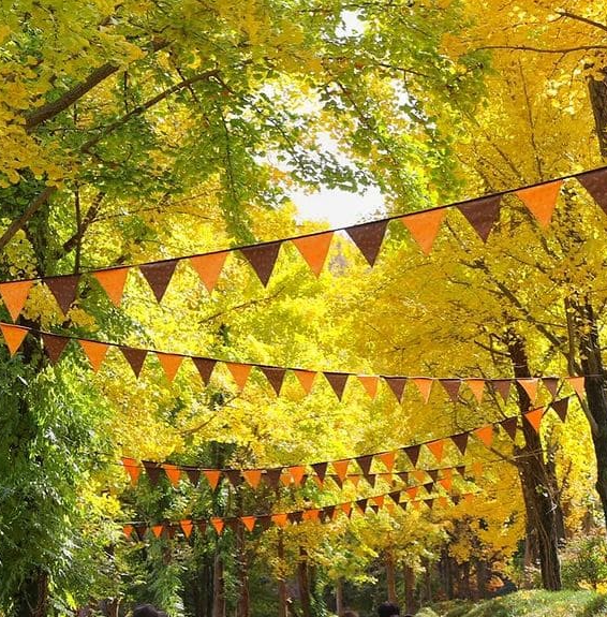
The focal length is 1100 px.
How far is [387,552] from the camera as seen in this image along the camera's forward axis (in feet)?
111

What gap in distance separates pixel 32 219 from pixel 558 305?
21.9 feet

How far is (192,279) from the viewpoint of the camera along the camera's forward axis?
53.5 feet

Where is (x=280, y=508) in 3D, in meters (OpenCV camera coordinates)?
(-0.52, 4.51, 24.70)

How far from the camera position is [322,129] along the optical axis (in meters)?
11.9

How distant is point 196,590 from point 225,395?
15239 millimetres

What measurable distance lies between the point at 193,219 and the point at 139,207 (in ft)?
8.03

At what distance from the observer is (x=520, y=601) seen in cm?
1385

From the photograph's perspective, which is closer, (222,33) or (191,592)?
(222,33)

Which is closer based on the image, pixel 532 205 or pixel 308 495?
pixel 532 205

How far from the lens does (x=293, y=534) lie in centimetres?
2718

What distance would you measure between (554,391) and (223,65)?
269 inches

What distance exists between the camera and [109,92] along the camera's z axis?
34.8 ft

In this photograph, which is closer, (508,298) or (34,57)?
(34,57)

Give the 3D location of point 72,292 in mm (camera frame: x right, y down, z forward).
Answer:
(-1658, -113, 7892)

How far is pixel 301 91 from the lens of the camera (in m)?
11.9

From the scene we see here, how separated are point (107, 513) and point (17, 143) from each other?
1046 centimetres

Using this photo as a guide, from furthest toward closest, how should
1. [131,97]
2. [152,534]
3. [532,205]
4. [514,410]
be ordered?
[152,534] → [514,410] → [131,97] → [532,205]

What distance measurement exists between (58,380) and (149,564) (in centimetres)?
1365

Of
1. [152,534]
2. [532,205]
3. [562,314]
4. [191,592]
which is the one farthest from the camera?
[191,592]

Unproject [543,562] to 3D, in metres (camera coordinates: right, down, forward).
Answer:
(3.74, 3.97, 17.05)

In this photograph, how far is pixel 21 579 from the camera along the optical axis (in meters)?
13.3

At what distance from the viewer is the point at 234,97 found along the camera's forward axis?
9.48 m
